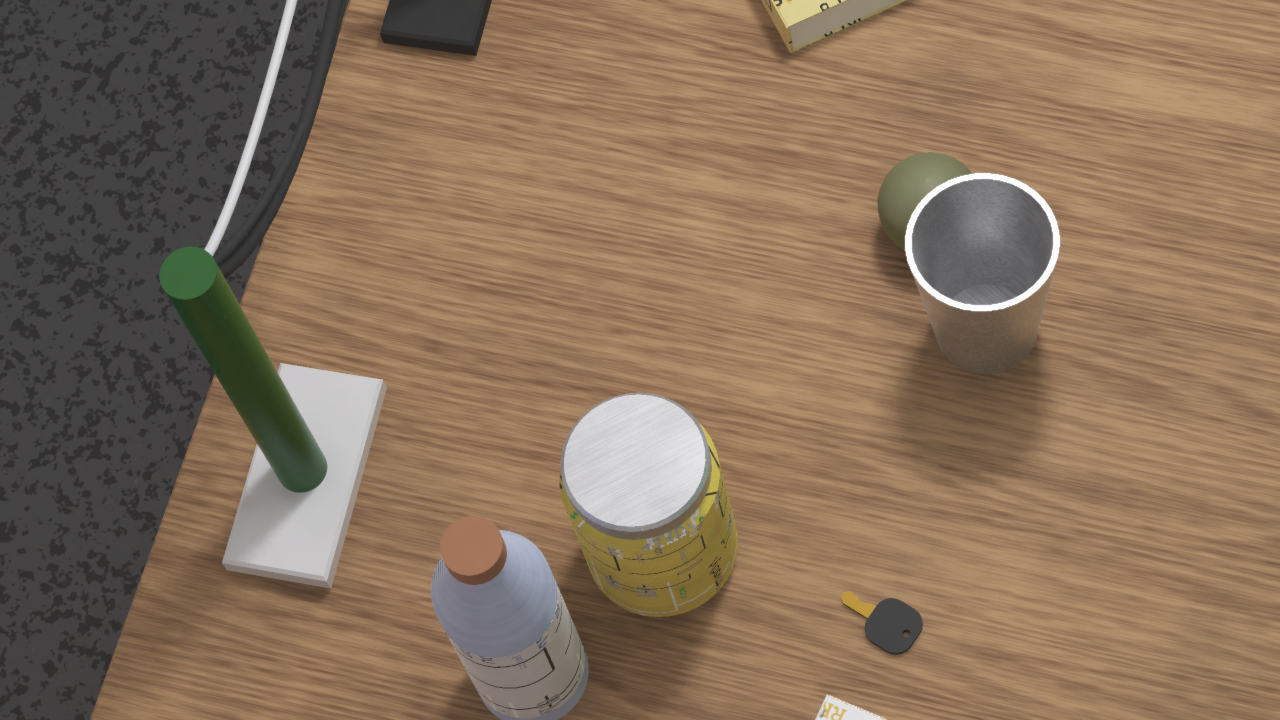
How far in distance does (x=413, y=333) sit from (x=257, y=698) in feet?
0.731

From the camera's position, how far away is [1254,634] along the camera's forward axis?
1593 mm

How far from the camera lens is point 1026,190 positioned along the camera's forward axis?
1595 millimetres

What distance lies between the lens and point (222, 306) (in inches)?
58.10

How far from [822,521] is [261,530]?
301 millimetres

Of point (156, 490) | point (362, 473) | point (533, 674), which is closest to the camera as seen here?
point (533, 674)

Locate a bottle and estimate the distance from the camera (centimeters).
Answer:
(508, 622), 149.4 centimeters

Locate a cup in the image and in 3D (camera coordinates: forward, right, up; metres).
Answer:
[983, 264], at (1.671, 0.185, 0.051)

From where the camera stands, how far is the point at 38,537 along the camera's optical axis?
2.717m

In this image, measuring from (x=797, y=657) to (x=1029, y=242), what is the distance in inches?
9.81

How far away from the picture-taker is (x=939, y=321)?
1615 mm

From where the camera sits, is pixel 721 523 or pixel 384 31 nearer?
pixel 721 523

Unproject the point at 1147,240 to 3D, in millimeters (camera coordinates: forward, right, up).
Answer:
(1692, 277, 65)

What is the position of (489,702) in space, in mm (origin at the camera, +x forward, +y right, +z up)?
(1602, -78, -177)

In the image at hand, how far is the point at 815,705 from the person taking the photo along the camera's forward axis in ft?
5.270

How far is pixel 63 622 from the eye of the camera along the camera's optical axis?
268.1 centimetres

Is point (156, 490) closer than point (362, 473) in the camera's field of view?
No

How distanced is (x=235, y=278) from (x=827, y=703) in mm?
1496

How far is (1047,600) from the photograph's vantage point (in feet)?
5.296
